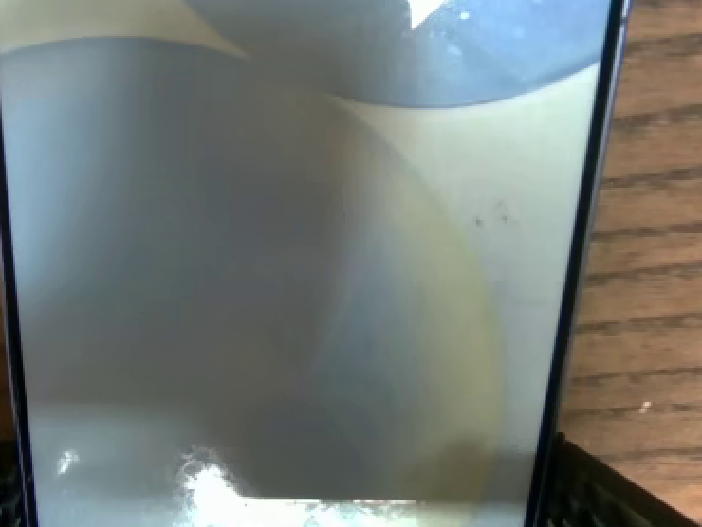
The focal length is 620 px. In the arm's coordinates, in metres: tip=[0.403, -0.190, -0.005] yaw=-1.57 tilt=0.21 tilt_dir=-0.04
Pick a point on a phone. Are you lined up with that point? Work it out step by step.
Phone: pixel (298, 93)
Where the gripper would land: (259, 477)
Gap right in the image ≈ 0.004 m
Gap up in the image ≈ 0.057 m
Image right, in the arm's axes = (cos(yaw), sin(yaw)) = (cos(-1.57), sin(-1.57)) = (0.001, -1.000)
Image up, in the arm's axes = (-sin(yaw), cos(yaw)) = (1.000, 0.001)
Move = gap right × image right + gap up × image up = 0.004 × (0.001, -1.000) + 0.057 × (1.000, 0.001) = (0.057, -0.004) m
Goal = tip + move = (0.403, -0.190) + (0.057, -0.004) = (0.460, -0.194) m
Distance to move = √(0.057² + (-0.004)²) = 0.057 m
Lined up (within 0.02 m)? 0.057 ≥ 0.02, so no
